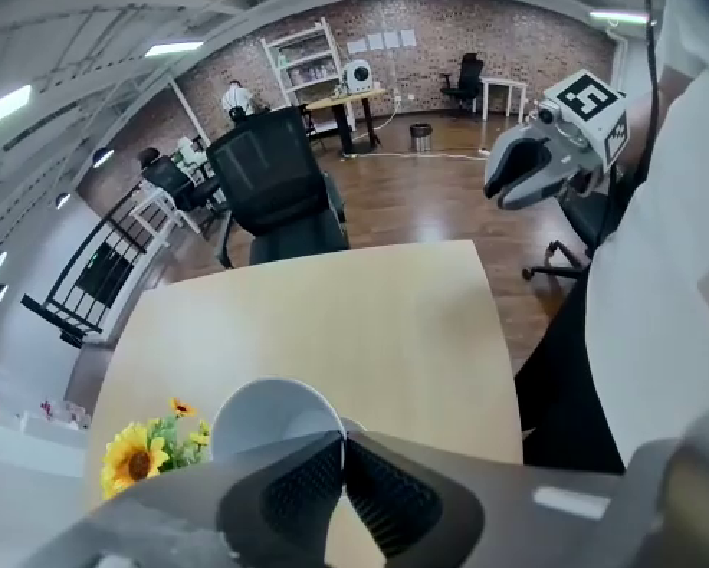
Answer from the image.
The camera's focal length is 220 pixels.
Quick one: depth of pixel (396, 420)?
Roughly 23.7 centimetres from the viewpoint.
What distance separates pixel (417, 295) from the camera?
About 35.5 centimetres.
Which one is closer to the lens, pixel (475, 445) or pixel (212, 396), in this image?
Pixel (475, 445) is closer to the camera.
